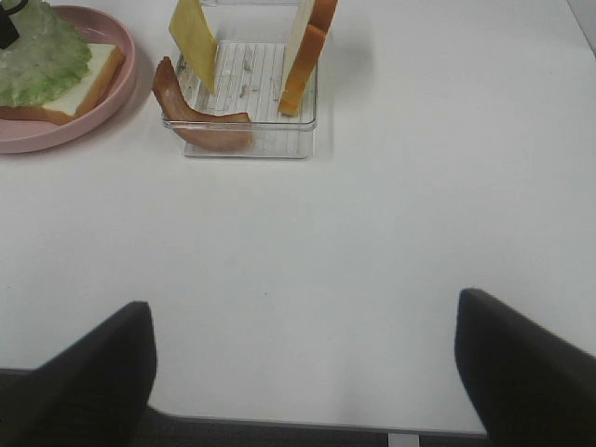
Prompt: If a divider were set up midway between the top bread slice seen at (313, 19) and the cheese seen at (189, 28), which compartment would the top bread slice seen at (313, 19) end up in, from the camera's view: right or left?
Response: right

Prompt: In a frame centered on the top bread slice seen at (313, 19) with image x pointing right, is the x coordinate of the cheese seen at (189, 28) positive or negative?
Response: negative

